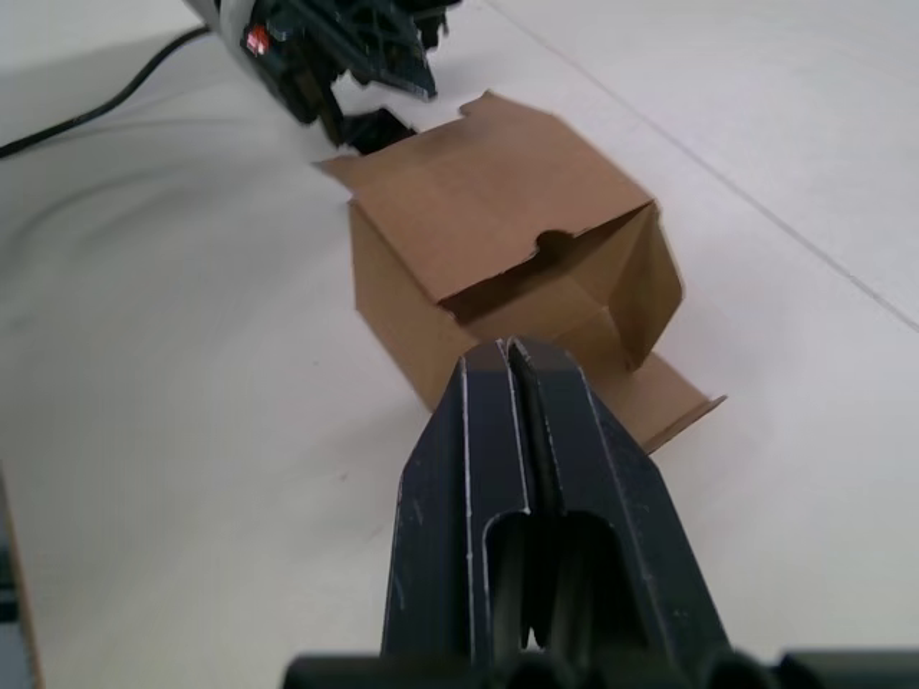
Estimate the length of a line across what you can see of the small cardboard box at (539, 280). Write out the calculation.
Actual span ~ 12.5 cm
Edge pixels: (376, 333), (665, 241)
Apparent span = sqrt((665 - 376)**2 + (333 - 241)**2) = 303 px
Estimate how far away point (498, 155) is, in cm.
22.5
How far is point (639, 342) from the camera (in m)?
0.239
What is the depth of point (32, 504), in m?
0.212
